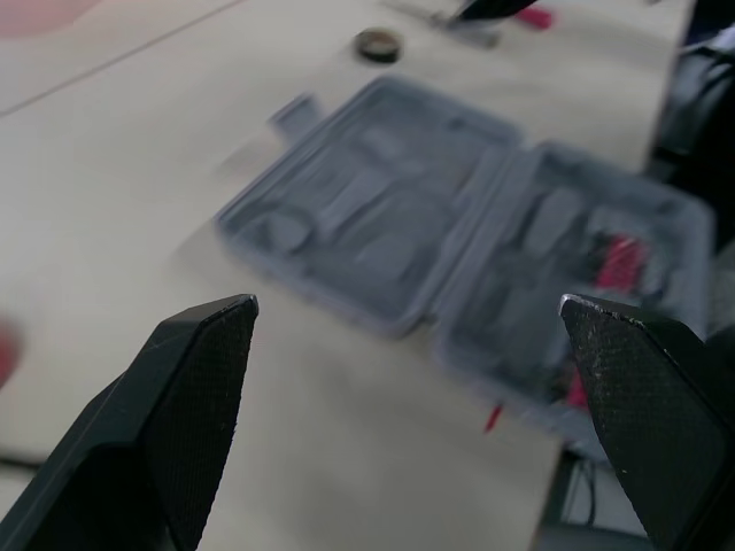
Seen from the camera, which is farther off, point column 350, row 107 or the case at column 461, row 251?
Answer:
Point column 350, row 107
